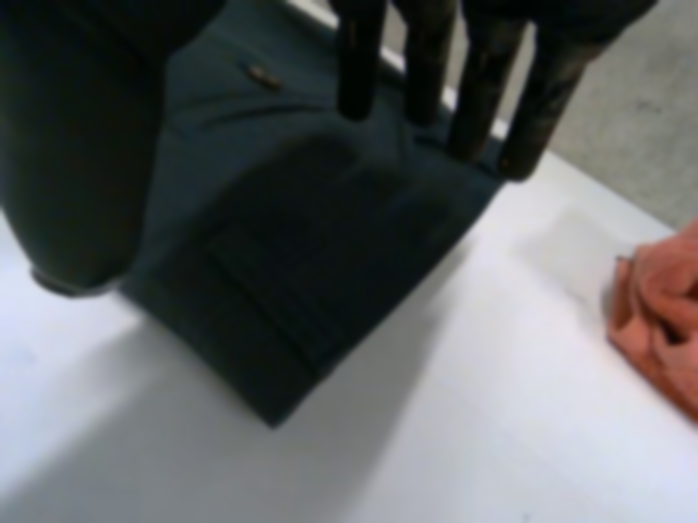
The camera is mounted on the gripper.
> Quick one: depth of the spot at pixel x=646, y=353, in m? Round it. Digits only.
0.25
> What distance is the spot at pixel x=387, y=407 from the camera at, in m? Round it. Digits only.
0.17
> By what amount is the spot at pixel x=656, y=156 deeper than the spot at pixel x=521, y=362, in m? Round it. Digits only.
0.35
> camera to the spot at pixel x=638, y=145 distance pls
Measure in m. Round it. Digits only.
0.57
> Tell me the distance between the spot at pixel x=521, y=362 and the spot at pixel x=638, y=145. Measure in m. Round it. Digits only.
0.51
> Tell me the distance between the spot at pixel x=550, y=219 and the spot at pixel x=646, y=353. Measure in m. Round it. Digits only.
0.17
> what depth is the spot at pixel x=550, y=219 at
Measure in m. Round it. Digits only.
0.39
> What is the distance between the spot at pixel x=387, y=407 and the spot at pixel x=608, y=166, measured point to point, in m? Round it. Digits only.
0.58
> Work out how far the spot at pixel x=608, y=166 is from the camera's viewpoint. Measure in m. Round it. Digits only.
0.59
